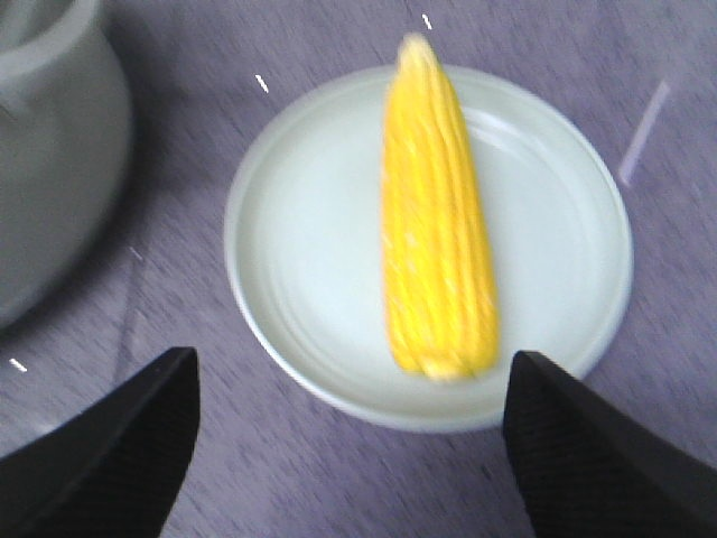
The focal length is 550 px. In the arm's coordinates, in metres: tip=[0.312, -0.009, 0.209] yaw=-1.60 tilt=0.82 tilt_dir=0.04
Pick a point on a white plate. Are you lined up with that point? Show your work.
White plate: pixel (303, 246)
Going straight down, the gripper lands at: (376, 455)
Gap right in the image ~ -0.038 m
Gap up in the image ~ 0.104 m
Image right, in the arm's axes = (cos(yaw), sin(yaw)) = (cos(-1.60), sin(-1.60)) = (-0.029, -1.000)
Image up, in the arm's axes = (-sin(yaw), cos(yaw)) = (1.000, -0.029)
Move = gap right * image right + gap up * image up = -0.038 * (-0.029, -1.000) + 0.104 * (1.000, -0.029) = (0.105, 0.035) m
New position = tip + move = (0.312, -0.009) + (0.105, 0.035) = (0.417, 0.026) m
Distance to move = sqrt(0.105**2 + 0.035**2) = 0.111 m
Lined up (within 0.02 m)? 0.111 >= 0.02, so no
